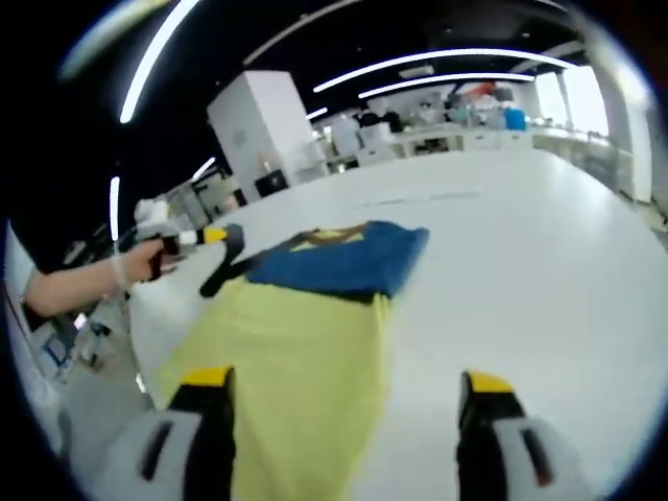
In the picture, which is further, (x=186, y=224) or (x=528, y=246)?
(x=186, y=224)

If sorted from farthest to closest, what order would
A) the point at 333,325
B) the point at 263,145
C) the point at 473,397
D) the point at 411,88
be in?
the point at 411,88, the point at 263,145, the point at 333,325, the point at 473,397

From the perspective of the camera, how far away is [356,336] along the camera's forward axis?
0.201 meters

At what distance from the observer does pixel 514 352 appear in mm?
126

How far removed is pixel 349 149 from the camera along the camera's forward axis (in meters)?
2.269

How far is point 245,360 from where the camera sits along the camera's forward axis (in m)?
0.221

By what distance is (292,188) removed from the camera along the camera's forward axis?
127.2cm

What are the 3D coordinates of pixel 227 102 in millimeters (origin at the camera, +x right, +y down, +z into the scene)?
(-1663, -2380, 2100)

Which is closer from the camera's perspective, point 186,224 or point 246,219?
point 246,219

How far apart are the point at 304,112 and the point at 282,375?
3755 millimetres

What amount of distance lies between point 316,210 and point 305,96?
5.426 meters

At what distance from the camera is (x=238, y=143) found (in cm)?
249.7

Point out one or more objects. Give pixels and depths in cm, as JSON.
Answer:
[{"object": "template", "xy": [222, 273], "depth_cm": 48.2}, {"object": "garment", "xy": [340, 261], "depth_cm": 32.4}]

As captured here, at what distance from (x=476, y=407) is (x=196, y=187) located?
674.4cm

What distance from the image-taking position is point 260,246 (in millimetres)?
538

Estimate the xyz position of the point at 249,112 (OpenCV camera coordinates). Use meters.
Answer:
(-1.247, -2.096, 2.155)

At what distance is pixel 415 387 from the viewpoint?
0.142 metres

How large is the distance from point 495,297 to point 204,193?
21.511ft
